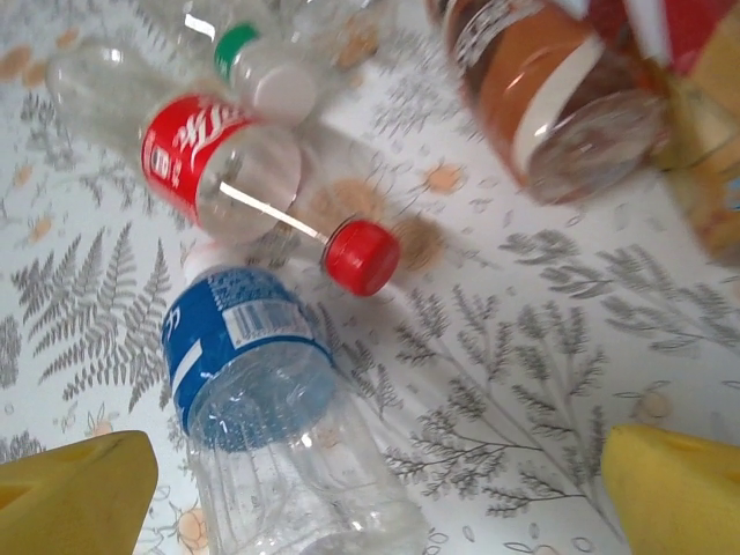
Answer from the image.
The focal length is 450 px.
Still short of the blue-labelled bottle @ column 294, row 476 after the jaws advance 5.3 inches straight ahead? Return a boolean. false
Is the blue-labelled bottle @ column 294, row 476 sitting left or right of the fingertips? left
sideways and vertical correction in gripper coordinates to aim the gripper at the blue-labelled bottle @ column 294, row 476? left 3.5 centimetres / down 8.8 centimetres
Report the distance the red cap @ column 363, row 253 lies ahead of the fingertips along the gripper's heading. 9.1 centimetres
